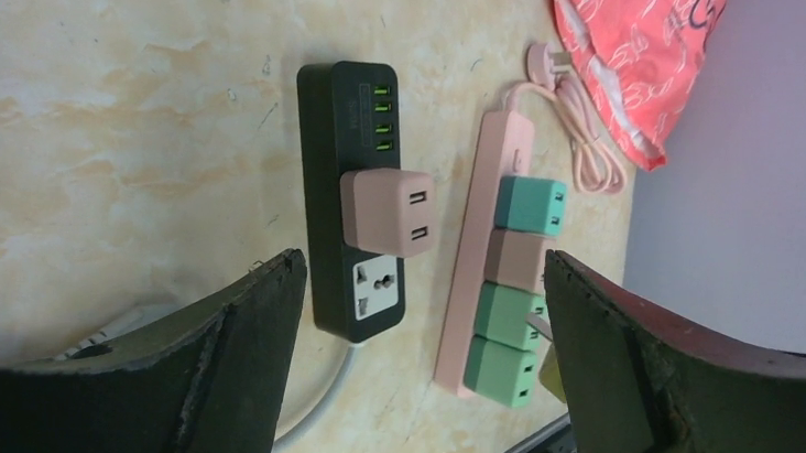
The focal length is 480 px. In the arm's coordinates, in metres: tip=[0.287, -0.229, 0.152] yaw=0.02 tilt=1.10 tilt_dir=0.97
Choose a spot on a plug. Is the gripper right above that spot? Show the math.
Plug: at (388, 195)
Spot straight below the gripper: (222, 228)
Gap right in the picture ≈ 0.048 m
Gap up in the picture ≈ 0.017 m
Picture right, in the arm's axes = (cos(yaw), sin(yaw)) = (cos(0.02), sin(0.02)) = (1.000, 0.020)
Picture up, in the arm's axes = (-sin(yaw), cos(yaw)) = (-0.020, 1.000)
Move = gap right * picture right + gap up * picture up = 0.048 * (1.000, 0.020) + 0.017 * (-0.020, 1.000) = (0.048, 0.018) m
Goal = tip + move = (0.287, -0.229) + (0.048, 0.018) = (0.335, -0.211) m
Distance to move = sqrt(0.048^2 + 0.018^2) = 0.051 m
Lined up (within 0.02 m)? 0.051 >= 0.02, so no
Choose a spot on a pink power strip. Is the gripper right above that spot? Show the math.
Pink power strip: at (504, 140)
Spot straight below the gripper: (222, 228)
Gap right in the picture ≈ 0.214 m
Gap up in the picture ≈ 0.054 m
Picture right, in the arm's axes = (cos(yaw), sin(yaw)) = (cos(0.02), sin(0.02)) = (1.000, 0.020)
Picture up, in the arm's axes = (-sin(yaw), cos(yaw)) = (-0.020, 1.000)
Move = gap right * picture right + gap up * picture up = 0.214 * (1.000, 0.020) + 0.054 * (-0.020, 1.000) = (0.213, 0.058) m
Goal = tip + move = (0.287, -0.229) + (0.213, 0.058) = (0.500, -0.171) m
Distance to move = sqrt(0.213^2 + 0.058^2) = 0.221 m
Lined up (within 0.02 m)? 0.221 >= 0.02, so no
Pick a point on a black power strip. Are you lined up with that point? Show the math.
Black power strip: at (349, 112)
Spot straight below the gripper: (222, 228)
Gap right in the picture ≈ 0.054 m
Gap up in the picture ≈ 0.060 m
Picture right, in the arm's axes = (cos(yaw), sin(yaw)) = (cos(0.02), sin(0.02)) = (1.000, 0.020)
Picture up, in the arm's axes = (-sin(yaw), cos(yaw)) = (-0.020, 1.000)
Move = gap right * picture right + gap up * picture up = 0.054 * (1.000, 0.020) + 0.060 * (-0.020, 1.000) = (0.053, 0.061) m
Goal = tip + move = (0.287, -0.229) + (0.053, 0.061) = (0.340, -0.168) m
Distance to move = sqrt(0.053^2 + 0.061^2) = 0.081 m
Lined up (within 0.02 m)? 0.081 >= 0.02, so no
